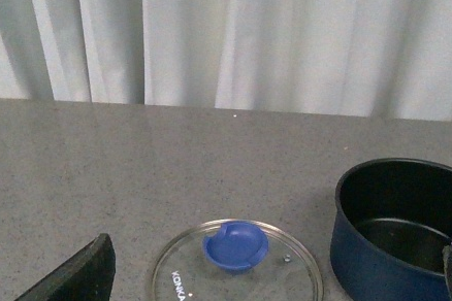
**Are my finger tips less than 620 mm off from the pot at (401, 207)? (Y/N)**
Y

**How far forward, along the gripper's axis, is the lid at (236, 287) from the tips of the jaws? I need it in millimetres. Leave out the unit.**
209

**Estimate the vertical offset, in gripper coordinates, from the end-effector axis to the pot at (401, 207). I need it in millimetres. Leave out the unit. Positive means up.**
-209

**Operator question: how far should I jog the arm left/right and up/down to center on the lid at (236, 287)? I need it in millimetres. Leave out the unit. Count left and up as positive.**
(+9, -233)

